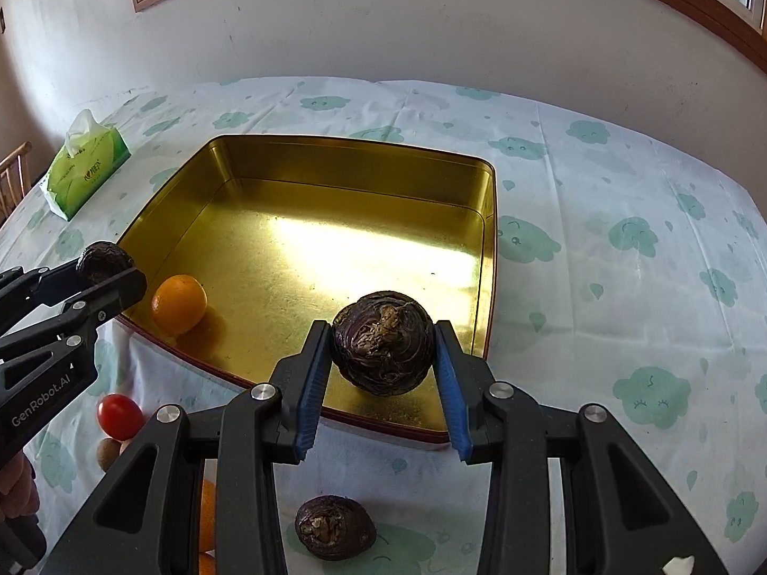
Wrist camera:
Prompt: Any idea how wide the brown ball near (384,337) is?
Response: Something like 3.5 centimetres.

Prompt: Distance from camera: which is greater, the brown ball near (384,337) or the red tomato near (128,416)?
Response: The red tomato is deeper.

